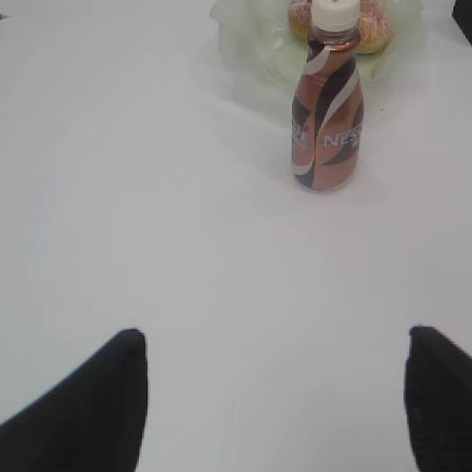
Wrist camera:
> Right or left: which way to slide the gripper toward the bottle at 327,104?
right
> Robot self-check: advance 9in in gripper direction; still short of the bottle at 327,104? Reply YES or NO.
YES
